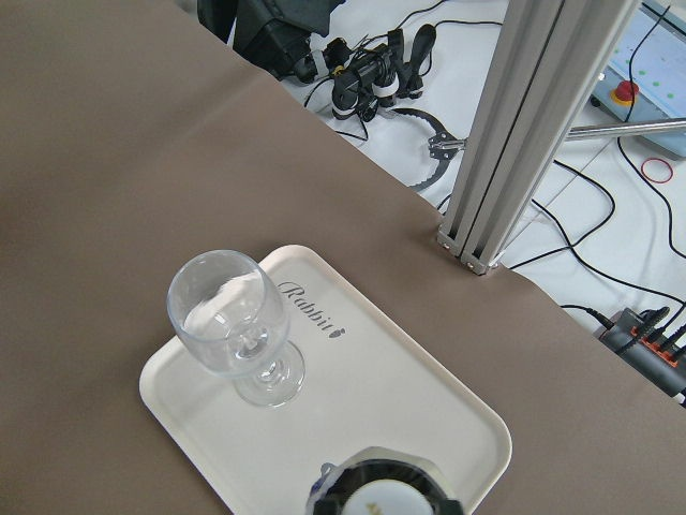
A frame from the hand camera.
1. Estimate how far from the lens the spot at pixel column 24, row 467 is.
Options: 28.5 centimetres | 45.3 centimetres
45.3 centimetres
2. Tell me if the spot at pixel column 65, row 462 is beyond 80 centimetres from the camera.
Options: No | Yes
No
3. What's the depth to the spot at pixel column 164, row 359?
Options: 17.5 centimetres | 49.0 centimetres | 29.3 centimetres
49.0 centimetres
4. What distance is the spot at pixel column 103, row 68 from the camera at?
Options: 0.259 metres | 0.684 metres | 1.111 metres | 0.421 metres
0.684 metres
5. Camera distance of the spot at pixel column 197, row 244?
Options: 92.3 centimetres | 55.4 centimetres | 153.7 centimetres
55.4 centimetres
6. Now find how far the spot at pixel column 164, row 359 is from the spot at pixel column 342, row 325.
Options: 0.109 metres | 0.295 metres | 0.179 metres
0.179 metres
